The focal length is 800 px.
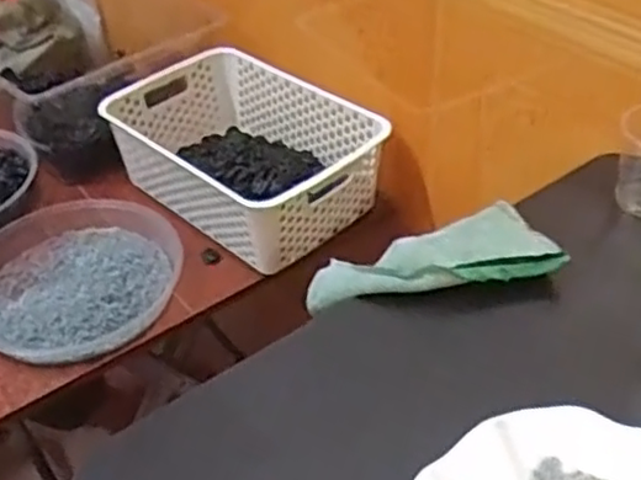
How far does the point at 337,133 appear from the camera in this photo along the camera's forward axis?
976 millimetres

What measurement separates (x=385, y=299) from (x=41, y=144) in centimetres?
64.7

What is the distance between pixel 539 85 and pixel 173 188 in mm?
438

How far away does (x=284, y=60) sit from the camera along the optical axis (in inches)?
45.49

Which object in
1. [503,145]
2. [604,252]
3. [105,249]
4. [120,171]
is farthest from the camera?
[120,171]

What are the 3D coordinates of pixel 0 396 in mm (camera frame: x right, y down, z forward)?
(-317, 156, 777)

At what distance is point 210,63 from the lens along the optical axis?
41.13 inches

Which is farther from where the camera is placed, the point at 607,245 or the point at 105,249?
the point at 105,249

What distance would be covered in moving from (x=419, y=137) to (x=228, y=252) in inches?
9.81

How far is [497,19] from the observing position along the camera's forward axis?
735mm

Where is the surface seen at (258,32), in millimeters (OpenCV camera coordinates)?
(-90, -301, 1152)

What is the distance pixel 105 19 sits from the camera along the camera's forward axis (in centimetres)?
149.8

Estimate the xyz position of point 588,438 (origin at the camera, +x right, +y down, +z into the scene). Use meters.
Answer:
(0.138, 0.103, 0.416)

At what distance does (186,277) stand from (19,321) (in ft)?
0.588

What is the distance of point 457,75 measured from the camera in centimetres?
79.1

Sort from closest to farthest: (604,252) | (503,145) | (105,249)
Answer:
(604,252), (503,145), (105,249)

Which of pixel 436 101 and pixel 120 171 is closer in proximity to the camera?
pixel 436 101

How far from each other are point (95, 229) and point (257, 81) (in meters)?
0.283

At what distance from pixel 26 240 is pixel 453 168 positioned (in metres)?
0.503

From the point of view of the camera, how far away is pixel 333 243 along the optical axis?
923 mm

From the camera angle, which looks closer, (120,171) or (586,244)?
(586,244)

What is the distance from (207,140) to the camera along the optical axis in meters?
1.074

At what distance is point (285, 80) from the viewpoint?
38.87 inches
